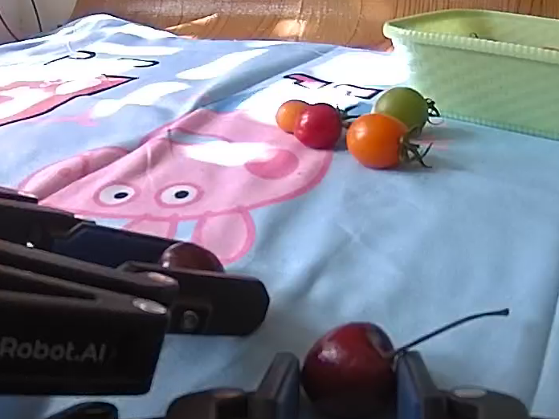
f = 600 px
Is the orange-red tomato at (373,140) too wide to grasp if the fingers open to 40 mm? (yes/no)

No.

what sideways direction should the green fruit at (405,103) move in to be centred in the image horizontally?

Left.

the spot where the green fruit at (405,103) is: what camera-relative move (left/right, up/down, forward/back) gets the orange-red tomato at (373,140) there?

Right: 19 mm; up: 25 mm; forward: 34 mm.

